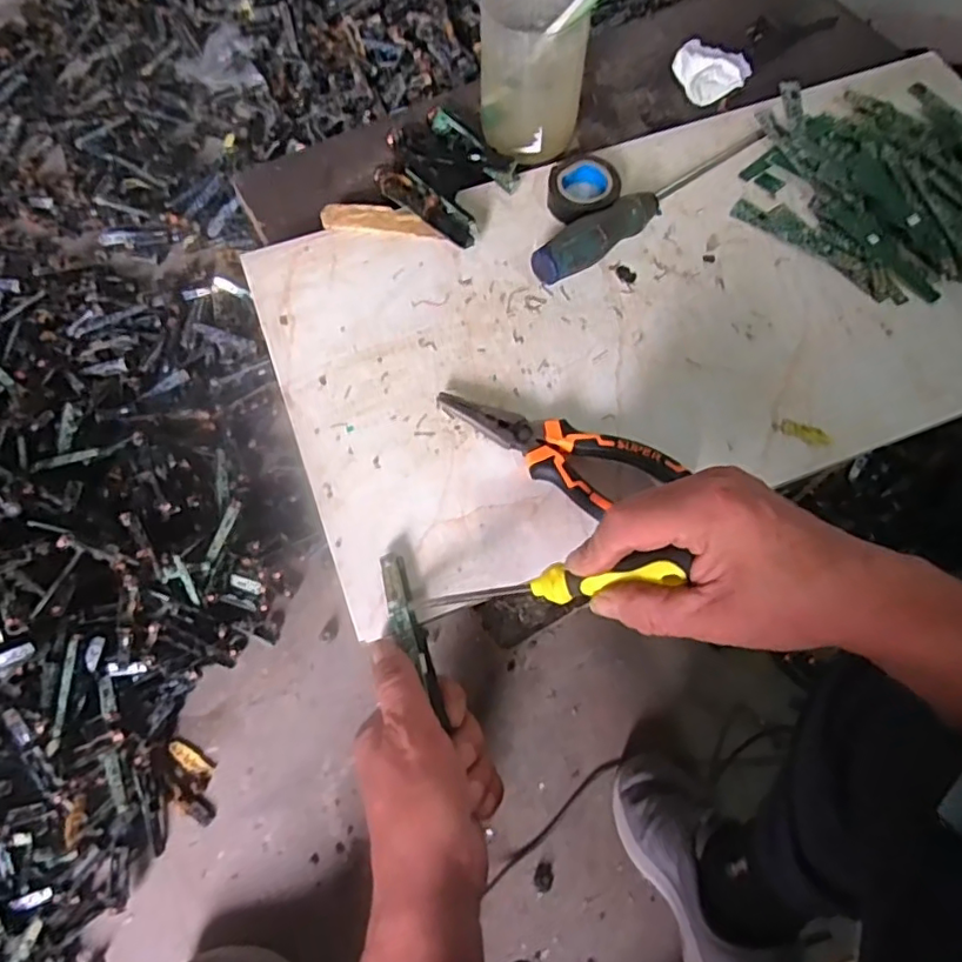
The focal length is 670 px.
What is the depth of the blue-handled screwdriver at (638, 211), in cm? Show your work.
Opposite edges: (531, 257), (764, 136)
Actual span parallel to the image plane ≈ 19.2 cm
Span in pixels = √((764 - 531)² + (257 - 136)²) = 263 px
Distance from the camera = focal length · actual span / span in pixels = 670 · 19.2 / 263 = 48.9 cm
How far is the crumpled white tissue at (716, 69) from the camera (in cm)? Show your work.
Opposite edges: (683, 89), (743, 53)
Actual span parallel to the image plane ≈ 5.9 cm
Span in pixels = √((743 - 683)² + (89 - 53)²) = 70 px
Distance from the camera = focal length · actual span / span in pixels = 670 · 5.9 / 70 = 56.5 cm
